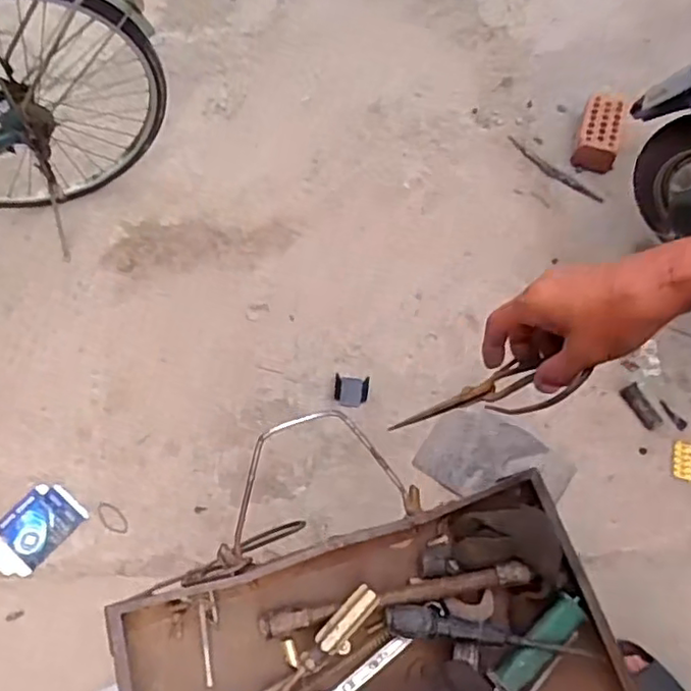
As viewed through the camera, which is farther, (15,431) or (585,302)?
(15,431)

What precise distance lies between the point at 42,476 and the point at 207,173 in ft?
3.05

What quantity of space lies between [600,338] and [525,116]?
169.6 cm

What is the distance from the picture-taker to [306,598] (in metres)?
0.58

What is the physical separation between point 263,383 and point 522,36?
1.53 metres

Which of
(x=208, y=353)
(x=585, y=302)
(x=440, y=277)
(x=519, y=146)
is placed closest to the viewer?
(x=585, y=302)

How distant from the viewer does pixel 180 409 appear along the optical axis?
1413 mm

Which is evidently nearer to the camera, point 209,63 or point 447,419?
point 447,419

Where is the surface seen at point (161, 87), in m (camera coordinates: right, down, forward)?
(-0.428, -0.601, 1.481)

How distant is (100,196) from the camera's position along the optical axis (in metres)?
1.72

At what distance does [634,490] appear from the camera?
1368mm

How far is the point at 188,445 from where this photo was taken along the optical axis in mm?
1382

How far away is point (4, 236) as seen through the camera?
64.52 inches

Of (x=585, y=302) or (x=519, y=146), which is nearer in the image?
(x=585, y=302)

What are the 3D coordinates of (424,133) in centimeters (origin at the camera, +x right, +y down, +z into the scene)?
(23.4, -63.0, 190.6)

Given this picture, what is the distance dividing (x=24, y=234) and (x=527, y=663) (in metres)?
1.59

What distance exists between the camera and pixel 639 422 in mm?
1439

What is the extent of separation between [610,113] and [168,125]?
125.1cm

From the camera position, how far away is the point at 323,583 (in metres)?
0.59

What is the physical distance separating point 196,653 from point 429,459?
0.90 metres

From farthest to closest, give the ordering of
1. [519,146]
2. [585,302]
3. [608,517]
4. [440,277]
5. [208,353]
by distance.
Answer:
[519,146] → [440,277] → [208,353] → [608,517] → [585,302]

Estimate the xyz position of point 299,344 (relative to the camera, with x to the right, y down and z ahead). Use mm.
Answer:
(-110, -1, 1521)

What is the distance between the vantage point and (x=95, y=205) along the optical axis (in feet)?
5.65
